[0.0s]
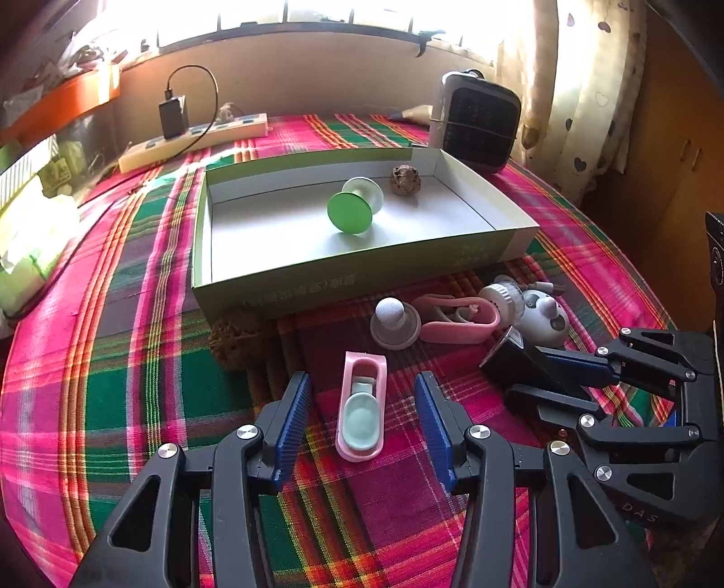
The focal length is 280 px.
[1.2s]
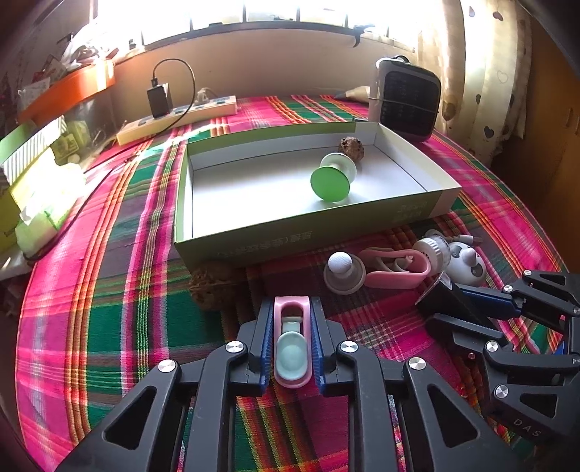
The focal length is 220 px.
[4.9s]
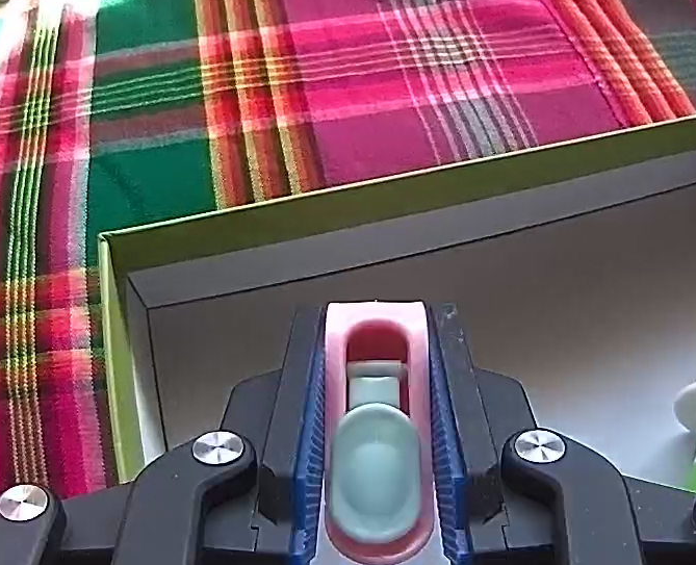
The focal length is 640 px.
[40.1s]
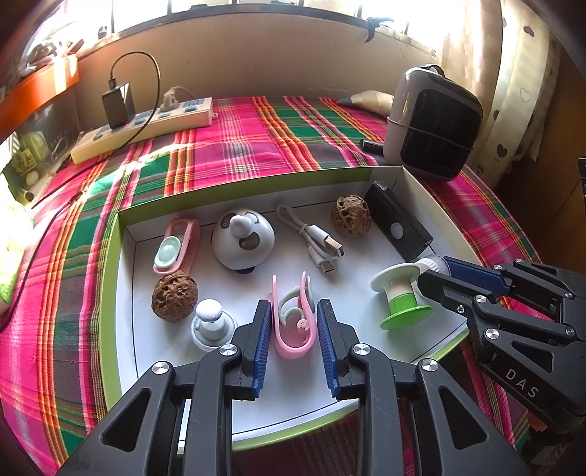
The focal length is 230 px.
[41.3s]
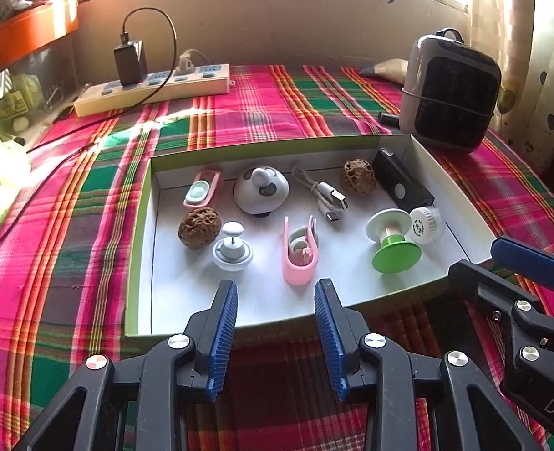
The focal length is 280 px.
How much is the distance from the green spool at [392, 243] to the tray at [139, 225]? about 156 millimetres
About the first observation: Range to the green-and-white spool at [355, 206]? about 178 millimetres
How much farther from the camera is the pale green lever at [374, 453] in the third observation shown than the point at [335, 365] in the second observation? 30 millimetres
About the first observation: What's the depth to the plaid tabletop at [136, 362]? about 117 millimetres
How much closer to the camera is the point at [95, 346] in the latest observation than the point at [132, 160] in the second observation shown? 120 millimetres
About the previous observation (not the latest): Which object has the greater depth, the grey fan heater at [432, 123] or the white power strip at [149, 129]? the white power strip
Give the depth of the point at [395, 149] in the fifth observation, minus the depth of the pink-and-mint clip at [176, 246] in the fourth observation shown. 125 millimetres
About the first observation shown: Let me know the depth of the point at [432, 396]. about 96 millimetres
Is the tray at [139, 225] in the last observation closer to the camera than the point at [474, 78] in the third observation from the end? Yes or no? yes
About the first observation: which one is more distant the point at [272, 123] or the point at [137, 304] the point at [272, 123]
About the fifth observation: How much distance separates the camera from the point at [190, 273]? about 175 millimetres
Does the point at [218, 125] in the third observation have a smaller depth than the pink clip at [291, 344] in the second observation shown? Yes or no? no
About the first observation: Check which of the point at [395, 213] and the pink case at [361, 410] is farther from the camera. the point at [395, 213]
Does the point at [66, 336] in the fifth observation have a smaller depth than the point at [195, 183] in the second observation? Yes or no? yes
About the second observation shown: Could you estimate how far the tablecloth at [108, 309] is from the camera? about 119 millimetres
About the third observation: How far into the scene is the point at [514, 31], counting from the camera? about 201 millimetres
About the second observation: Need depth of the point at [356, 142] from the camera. about 215 millimetres
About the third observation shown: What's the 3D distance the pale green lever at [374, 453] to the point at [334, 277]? about 62 millimetres
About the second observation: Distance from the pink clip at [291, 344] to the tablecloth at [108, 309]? about 136 millimetres
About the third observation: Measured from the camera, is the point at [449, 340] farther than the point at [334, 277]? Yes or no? no
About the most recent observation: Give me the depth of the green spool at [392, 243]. about 157 millimetres
